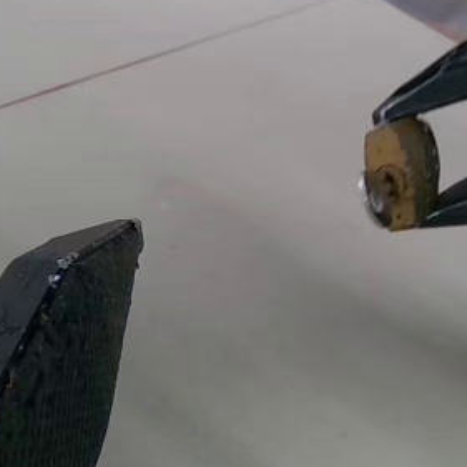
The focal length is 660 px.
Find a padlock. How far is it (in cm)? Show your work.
Position in the image: (403, 172)
Edge pixels: (402, 120), (402, 230)
Size in the image = 230 − 120 = 110 px
Physical size ≈ 2.9 cm
Distance from the camera = focal length × physical size ÷ size in the image = 660 × 2.9 ÷ 110 = 17.4 cm
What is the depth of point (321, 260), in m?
0.311
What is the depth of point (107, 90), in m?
0.355
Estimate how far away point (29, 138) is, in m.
0.298
